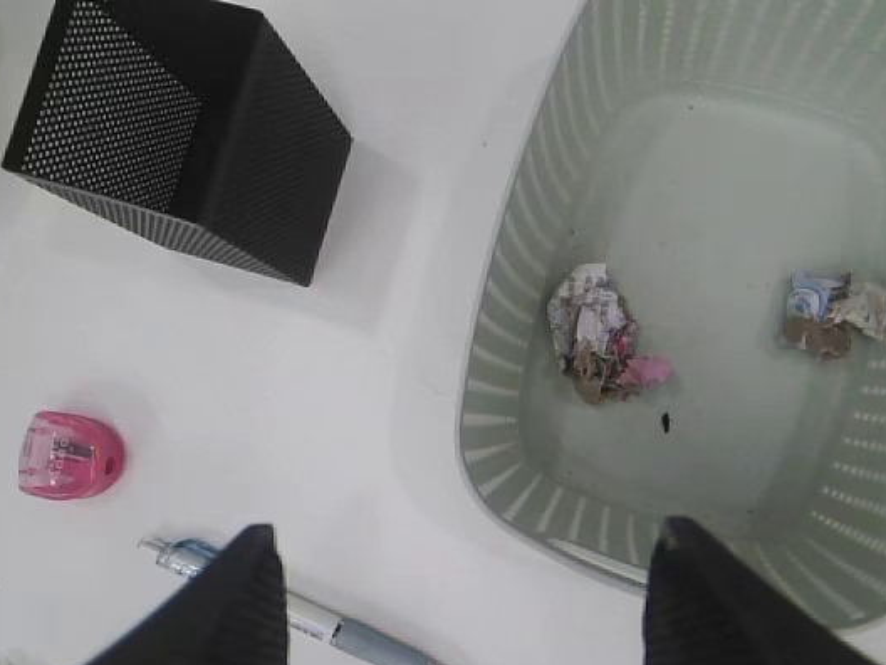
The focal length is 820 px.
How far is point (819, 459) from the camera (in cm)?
33.3
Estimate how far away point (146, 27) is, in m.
0.297
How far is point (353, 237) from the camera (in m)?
0.369
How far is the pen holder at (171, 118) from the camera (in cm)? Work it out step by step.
Real size ≈ 12.6 cm
Opposite edges: (32, 76), (342, 168)
Size in pixels = √((342 - 32)² + (168 - 76)²) = 323 px
Distance from the camera = focal length × real size / size in pixels = 820 × 12.6 / 323 = 32.0 cm
